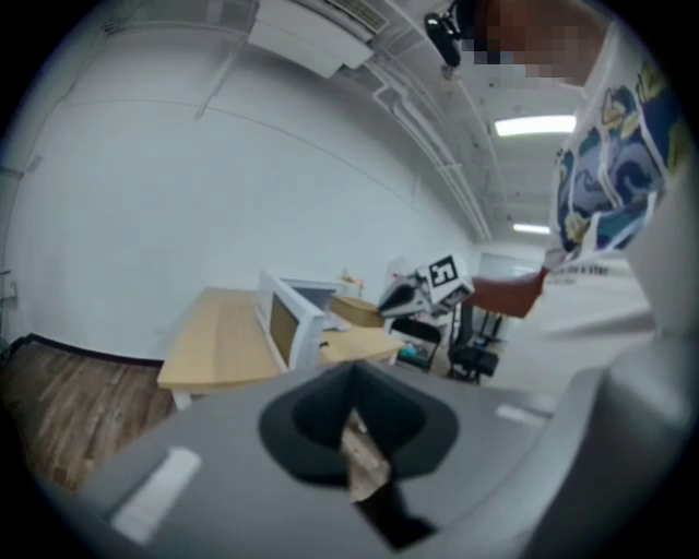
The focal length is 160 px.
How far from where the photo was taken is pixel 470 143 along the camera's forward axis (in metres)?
2.169

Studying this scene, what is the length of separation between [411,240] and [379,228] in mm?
750

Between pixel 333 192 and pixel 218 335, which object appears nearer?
pixel 218 335

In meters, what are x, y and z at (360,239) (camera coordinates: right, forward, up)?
(0.114, 1.801, 0.439)

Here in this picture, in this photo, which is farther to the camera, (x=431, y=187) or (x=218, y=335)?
(x=431, y=187)

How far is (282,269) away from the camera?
1.333 meters

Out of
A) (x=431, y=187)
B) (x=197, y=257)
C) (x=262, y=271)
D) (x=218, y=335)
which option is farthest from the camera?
(x=431, y=187)

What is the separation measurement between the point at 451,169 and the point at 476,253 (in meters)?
4.193

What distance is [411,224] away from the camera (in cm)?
235.1

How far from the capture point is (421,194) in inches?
94.83

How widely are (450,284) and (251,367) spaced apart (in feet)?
1.821

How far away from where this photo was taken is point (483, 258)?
4.929 metres

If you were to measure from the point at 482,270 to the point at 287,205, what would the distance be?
20.835 feet

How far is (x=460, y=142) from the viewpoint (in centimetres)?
220.6

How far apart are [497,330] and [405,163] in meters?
5.057

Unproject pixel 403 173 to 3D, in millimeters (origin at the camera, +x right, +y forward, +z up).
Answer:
(753, 2057, 1516)

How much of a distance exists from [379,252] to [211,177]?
1833mm

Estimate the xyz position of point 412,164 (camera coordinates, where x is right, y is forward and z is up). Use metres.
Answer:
(0.946, 2.149, 1.768)

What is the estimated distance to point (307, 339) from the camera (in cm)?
30.8

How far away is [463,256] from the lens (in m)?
4.376

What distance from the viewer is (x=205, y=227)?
2.994 feet

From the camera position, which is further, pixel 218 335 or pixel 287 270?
pixel 287 270

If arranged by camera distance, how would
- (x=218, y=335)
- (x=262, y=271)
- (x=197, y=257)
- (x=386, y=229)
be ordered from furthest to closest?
(x=386, y=229)
(x=197, y=257)
(x=262, y=271)
(x=218, y=335)
